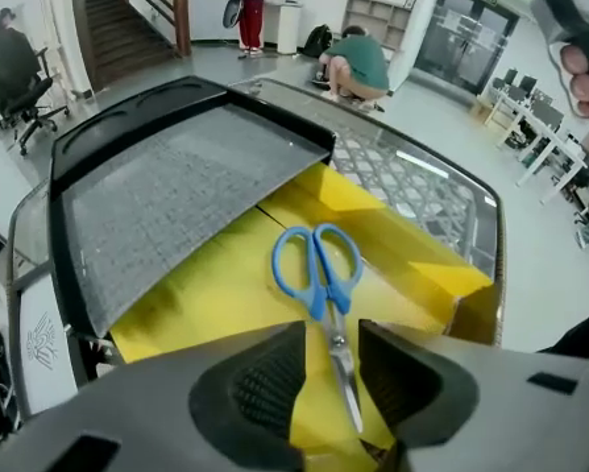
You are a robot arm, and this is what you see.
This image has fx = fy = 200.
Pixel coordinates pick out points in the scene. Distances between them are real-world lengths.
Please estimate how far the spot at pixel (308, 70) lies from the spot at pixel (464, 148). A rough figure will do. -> about 2.2 metres
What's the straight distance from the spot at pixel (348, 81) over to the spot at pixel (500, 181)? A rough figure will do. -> about 2.0 metres
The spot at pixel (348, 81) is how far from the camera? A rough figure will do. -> about 1.5 metres
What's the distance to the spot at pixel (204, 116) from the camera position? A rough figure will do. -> about 0.2 metres
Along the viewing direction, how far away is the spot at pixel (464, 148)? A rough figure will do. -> about 1.7 metres
